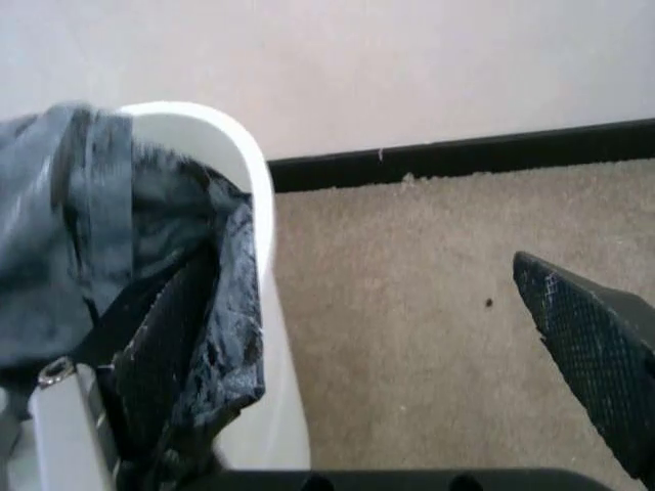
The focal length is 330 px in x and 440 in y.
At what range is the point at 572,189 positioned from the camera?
0.521 m

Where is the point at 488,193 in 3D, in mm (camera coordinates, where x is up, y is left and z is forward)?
(67, -274, 542)

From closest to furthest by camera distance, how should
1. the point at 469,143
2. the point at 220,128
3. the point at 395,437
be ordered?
the point at 220,128
the point at 395,437
the point at 469,143

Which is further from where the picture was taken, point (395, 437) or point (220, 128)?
point (395, 437)

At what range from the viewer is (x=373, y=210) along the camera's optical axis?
56.2cm

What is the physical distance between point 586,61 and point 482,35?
156 mm

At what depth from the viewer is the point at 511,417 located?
0.358m

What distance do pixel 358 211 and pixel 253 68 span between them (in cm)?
23.8

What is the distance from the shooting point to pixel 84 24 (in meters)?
0.480

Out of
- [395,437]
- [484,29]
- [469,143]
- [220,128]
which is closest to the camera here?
[220,128]

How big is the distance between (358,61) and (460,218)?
239 mm

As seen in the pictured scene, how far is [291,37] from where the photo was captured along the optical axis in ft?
1.553

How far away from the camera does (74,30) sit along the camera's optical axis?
1.595 feet

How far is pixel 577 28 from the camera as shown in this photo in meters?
0.442

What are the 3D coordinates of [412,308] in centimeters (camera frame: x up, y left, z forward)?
(-6.1, -12.4, 45.2)

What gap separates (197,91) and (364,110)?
26.9 cm

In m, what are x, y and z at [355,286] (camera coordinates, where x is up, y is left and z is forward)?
(-0.042, -0.049, 0.485)

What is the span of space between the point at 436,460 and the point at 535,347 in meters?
0.165

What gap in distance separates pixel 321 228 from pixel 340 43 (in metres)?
0.215

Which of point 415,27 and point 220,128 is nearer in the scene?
point 220,128

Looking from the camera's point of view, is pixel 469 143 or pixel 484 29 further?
pixel 469 143

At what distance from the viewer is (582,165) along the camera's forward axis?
542 millimetres

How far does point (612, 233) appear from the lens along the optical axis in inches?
18.46
